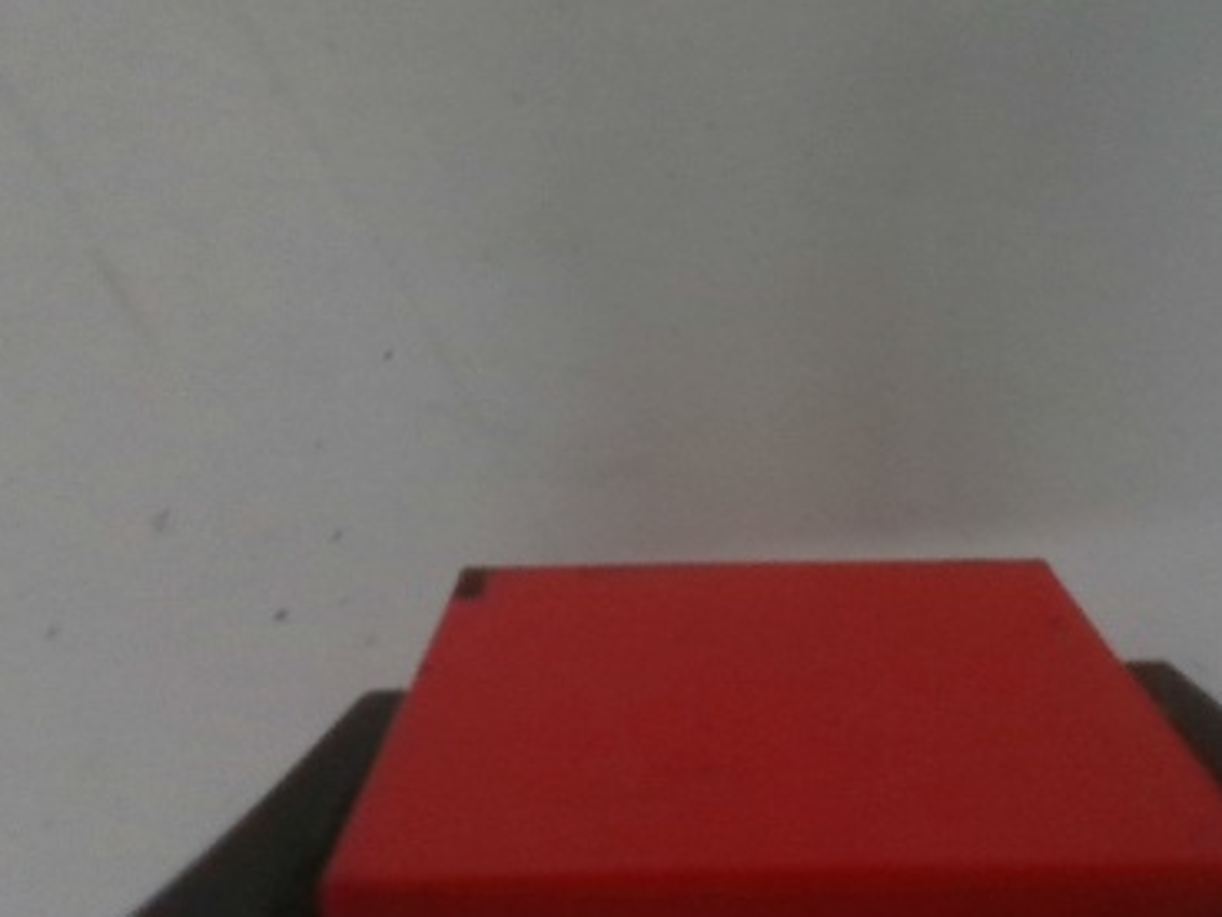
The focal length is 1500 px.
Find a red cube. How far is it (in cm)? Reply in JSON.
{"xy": [762, 785], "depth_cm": 9.9}
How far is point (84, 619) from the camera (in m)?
0.164
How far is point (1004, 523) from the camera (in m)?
0.169
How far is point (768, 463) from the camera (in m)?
0.164
